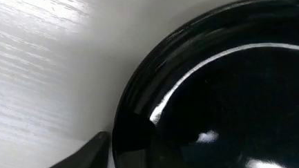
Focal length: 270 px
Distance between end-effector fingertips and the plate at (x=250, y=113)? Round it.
approx. 7 centimeters
